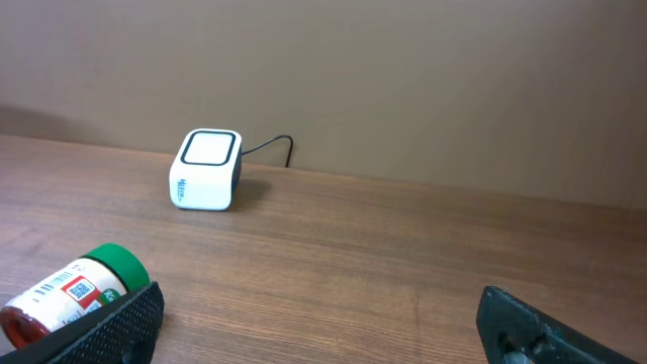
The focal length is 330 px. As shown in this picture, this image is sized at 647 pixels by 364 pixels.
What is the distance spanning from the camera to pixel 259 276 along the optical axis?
369mm

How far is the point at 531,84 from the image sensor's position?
0.53 m

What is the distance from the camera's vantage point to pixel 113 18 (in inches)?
22.31

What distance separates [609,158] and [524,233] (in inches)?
9.20

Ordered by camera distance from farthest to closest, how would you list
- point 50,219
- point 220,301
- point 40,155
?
point 40,155
point 50,219
point 220,301

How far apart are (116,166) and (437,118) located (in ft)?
1.91

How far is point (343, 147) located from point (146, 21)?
0.41 m

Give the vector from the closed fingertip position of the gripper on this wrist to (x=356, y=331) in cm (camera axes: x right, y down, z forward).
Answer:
(3.5, 10.8, 21.7)

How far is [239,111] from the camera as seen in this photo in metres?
0.61

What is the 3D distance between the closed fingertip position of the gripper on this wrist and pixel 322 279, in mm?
289

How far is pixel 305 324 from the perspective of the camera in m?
0.31

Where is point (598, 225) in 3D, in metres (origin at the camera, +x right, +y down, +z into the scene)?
(0.457, 0.074, 0.533)

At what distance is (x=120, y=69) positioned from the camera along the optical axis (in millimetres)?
605

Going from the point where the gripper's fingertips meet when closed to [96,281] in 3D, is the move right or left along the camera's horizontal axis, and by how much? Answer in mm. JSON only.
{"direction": "left", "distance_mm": 180}

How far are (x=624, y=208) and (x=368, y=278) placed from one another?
21.67 inches

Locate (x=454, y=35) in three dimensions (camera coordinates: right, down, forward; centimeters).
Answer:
(21.0, -22.7, 51.0)

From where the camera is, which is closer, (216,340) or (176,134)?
(216,340)

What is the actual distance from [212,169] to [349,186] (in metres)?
0.24

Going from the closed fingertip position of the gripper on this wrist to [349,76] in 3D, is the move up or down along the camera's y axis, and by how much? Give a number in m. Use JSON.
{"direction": "up", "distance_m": 0.213}

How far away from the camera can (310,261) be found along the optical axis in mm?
399

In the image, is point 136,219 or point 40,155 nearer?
point 136,219

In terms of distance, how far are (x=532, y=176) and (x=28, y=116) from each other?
1.00 m

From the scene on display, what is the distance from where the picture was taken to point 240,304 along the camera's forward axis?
1.084 feet

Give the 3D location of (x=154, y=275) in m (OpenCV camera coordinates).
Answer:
(-0.182, 0.104, 0.358)

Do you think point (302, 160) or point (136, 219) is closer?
point (136, 219)

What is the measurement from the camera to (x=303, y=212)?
1.644 feet

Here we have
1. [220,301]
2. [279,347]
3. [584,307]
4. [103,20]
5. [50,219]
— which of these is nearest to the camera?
[279,347]
